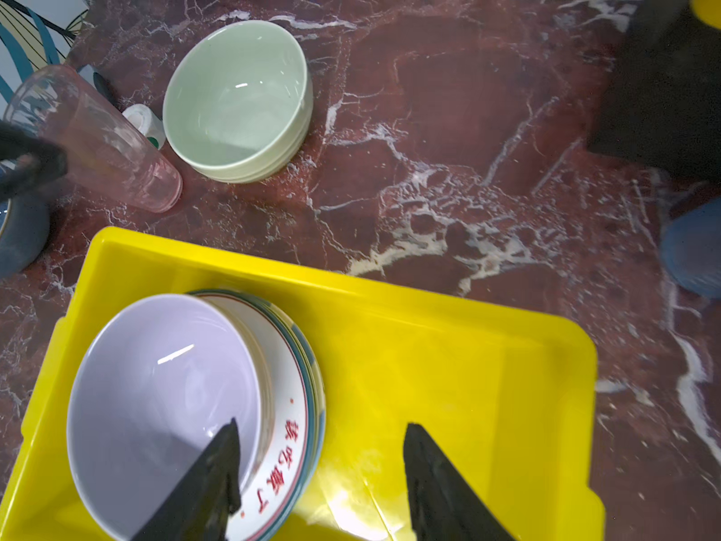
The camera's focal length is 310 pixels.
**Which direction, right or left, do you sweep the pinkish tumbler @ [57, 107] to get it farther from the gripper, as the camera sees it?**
left

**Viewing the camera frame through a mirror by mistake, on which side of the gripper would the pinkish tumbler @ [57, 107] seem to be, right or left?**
right

